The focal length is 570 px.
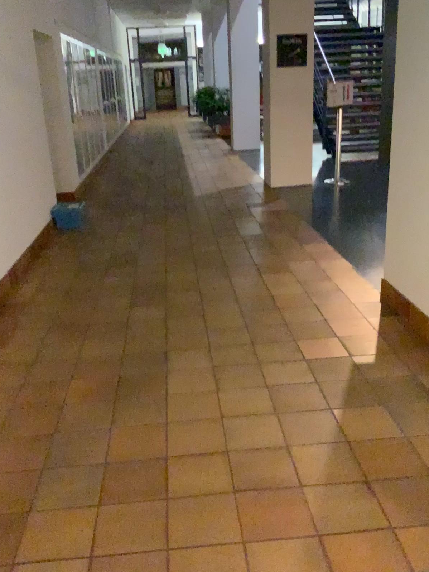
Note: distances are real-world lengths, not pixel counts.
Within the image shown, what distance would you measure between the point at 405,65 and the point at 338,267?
1.73 meters

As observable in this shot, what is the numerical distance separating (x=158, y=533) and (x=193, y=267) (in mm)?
2999

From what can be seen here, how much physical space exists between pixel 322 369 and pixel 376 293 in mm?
1135

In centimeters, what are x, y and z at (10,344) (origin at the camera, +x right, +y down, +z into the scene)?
(-125, 36, 349)

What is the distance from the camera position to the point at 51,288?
14.5 ft

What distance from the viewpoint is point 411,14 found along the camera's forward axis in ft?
10.3

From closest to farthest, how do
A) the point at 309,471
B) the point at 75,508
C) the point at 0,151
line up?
the point at 75,508 < the point at 309,471 < the point at 0,151

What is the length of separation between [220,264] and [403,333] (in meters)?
1.87

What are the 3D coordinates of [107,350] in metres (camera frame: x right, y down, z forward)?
(-0.63, 0.38, 3.38)

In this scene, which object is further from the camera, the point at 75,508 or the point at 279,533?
the point at 75,508

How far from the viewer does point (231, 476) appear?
224 cm

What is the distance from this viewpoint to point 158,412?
271 cm

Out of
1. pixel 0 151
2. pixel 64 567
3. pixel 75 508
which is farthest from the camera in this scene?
pixel 0 151

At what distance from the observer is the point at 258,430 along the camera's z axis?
2526 mm

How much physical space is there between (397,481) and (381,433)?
0.31m

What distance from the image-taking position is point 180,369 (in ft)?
10.2

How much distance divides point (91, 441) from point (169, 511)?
584 mm

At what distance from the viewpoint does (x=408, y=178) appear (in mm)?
3353

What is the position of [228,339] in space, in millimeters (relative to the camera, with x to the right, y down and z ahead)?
(85, 322, 3452)

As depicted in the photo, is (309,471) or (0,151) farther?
(0,151)

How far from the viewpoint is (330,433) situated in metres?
2.47

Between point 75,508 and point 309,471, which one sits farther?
point 309,471

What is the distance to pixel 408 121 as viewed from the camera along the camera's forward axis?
130 inches
